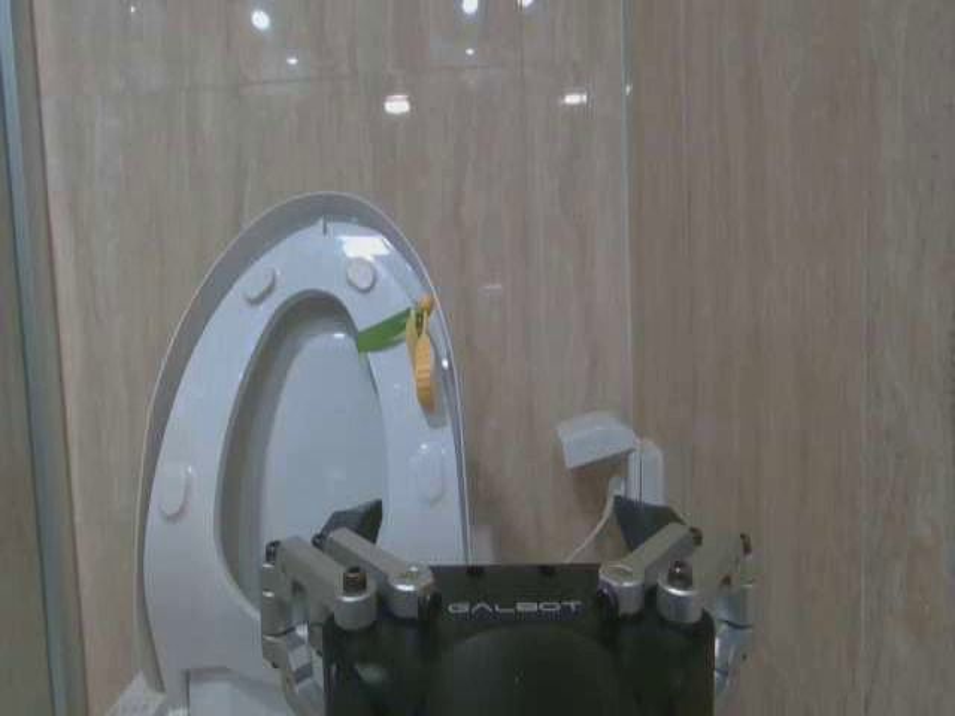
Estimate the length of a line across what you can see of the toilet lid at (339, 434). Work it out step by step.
True size ≈ 38.2 cm
Opposite edges: (144, 447), (461, 426)
Size in the image = √((461 - 144)² + (447 - 426)²) = 318 px
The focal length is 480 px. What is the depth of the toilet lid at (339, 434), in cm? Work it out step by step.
Depth = focal length · true size / size in the image = 480 · 38.2 / 318 = 57.7 cm
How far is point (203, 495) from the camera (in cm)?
54.9
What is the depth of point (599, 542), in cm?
87.1
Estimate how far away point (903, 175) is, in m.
0.334
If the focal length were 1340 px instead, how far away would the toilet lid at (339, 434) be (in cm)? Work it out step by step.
Depth = focal length · true size / size in the image = 1340 · 38.2 / 318 = 161.0 cm
